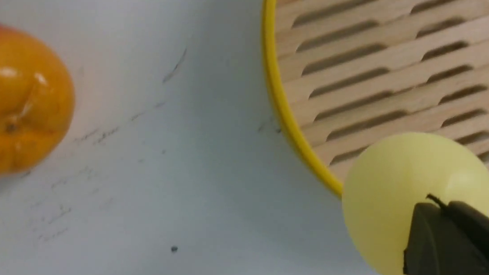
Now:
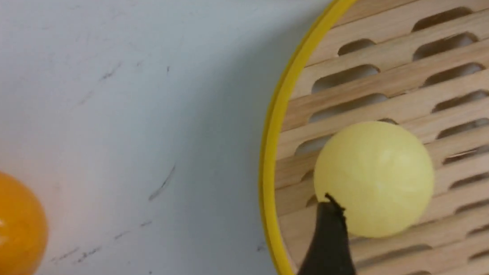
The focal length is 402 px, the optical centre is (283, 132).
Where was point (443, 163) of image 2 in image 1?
[417, 35]
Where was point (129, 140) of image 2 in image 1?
[144, 31]
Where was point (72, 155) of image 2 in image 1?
[94, 43]
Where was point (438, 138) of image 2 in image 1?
[412, 12]
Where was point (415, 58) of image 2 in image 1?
out of view
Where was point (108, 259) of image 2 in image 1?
[125, 138]
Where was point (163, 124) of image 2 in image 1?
[175, 17]
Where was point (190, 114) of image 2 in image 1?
[198, 8]
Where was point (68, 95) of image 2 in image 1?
out of view
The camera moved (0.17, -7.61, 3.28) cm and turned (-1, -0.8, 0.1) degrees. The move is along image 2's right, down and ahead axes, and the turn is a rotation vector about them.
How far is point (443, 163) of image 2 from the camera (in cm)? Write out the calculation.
In image 1: (417, 35)
Lens distortion: small
Corrected for the turn = (417, 35) rotated by (1, 0.8, -0.1) degrees = (424, 27)
Shift in y = 27 - 163 = -136 px
Pixels from centre = 27 - 132 = -105 px
Depth = (focal length * move down - pixels from centre * move ahead) / shift = (402 * (-7.61) - (-105) * 3.28) / (-136) = (-3059.22 - (-344.4)) / (-136) = -2714.82 / (-136) = 20.0 cm
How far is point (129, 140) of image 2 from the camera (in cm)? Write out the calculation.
In image 1: (144, 31)
Lens distortion: small
Corrected for the turn = (144, 31) rotated by (1, 0.8, -0.1) degrees = (149, 24)
Shift in y = 24 - 140 = -116 px
Pixels from centre = 24 - 132 = -108 px
Depth = (focal length * move down - pixels from centre * move ahead) / shift = (402 * (-7.61) - (-108) * 3.28) / (-116) = (-3059.22 - (-354.24)) / (-116) = -2704.98 / (-116) = 23.3 cm
